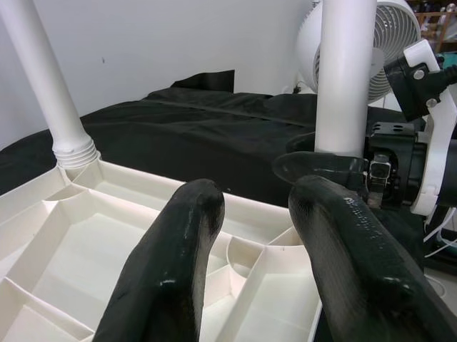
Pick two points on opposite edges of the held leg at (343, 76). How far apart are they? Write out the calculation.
Real size ≈ 3.8 cm
Edge pixels: (318, 75), (369, 78)
Size in the image = √((369 − 318)² + (78 − 75)²) = 51 px
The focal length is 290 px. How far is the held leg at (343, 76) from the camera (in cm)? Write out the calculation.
Depth = focal length × real size ÷ size in the image = 290 × 3.8 ÷ 51 = 21.6 cm
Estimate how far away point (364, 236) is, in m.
0.062
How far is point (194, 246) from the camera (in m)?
0.064
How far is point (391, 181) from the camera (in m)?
0.201
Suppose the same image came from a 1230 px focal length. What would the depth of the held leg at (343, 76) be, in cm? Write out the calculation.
Depth = focal length × real size ÷ size in the image = 1230 × 3.8 ÷ 51 = 91.6 cm
